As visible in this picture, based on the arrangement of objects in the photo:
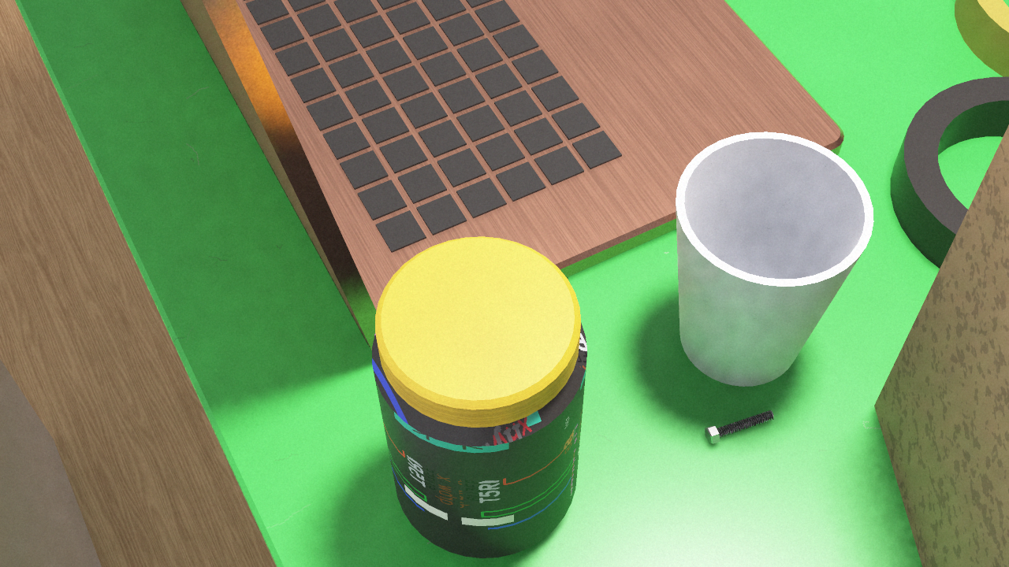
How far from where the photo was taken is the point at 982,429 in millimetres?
389

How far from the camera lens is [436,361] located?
1.216 feet

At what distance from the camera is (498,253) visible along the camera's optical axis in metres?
0.393

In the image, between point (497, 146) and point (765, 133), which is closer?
point (765, 133)

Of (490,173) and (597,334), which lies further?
(490,173)

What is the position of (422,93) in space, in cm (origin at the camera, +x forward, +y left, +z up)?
(57.0, 3.7, 8.7)

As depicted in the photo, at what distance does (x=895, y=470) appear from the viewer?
471mm

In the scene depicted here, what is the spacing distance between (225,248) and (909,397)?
28.5 centimetres

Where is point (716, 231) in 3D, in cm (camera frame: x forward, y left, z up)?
(48.8, -8.3, 2.0)

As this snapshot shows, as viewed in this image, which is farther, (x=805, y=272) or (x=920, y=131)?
(x=920, y=131)

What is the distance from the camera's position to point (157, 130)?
1.885 feet

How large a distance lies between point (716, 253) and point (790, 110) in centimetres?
10.1

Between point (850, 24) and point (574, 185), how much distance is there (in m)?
0.177

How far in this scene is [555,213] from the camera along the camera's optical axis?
0.529 meters

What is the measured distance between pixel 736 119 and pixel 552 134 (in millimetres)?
83

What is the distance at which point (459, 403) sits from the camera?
1.192 feet

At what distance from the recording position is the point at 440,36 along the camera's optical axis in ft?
1.931
